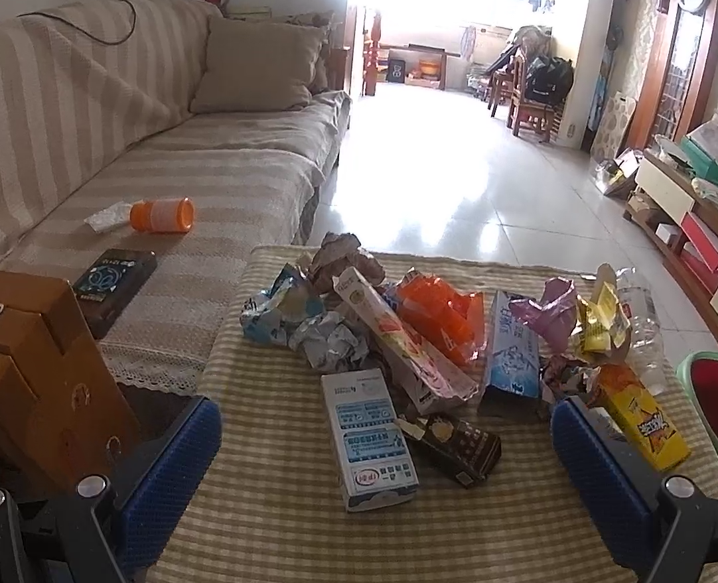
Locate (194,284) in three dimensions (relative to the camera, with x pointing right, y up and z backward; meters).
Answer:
(-0.239, 0.010, -0.557)

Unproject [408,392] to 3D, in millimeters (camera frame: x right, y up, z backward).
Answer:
(39, -81, -320)

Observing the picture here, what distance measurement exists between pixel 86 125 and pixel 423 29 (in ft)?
13.566

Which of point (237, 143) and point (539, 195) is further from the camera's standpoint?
point (539, 195)

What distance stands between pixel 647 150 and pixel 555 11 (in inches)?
76.92

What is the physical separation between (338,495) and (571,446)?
0.777 feet

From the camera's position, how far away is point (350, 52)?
5.496ft

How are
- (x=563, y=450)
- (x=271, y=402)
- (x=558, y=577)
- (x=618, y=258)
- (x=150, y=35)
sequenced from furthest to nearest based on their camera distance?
(x=618, y=258) > (x=150, y=35) > (x=271, y=402) > (x=558, y=577) > (x=563, y=450)

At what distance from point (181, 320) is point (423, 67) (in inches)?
178.23

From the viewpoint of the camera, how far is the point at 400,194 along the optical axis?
1773 mm

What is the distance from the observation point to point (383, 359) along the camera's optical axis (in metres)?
0.343

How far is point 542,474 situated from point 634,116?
9.200 feet

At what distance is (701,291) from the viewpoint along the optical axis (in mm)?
1203

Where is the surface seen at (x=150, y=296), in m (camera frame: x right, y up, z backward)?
(-0.298, -0.008, -0.530)

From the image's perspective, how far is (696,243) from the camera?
47.24 inches

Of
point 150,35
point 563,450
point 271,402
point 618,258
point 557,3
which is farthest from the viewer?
point 557,3

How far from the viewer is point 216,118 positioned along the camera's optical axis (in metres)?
1.314

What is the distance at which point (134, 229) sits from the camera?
0.666 m

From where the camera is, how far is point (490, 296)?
493 millimetres

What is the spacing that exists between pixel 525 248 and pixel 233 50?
4.561 feet

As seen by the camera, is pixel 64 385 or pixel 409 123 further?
pixel 409 123

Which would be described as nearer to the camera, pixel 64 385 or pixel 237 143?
pixel 64 385

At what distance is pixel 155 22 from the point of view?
97.4 cm
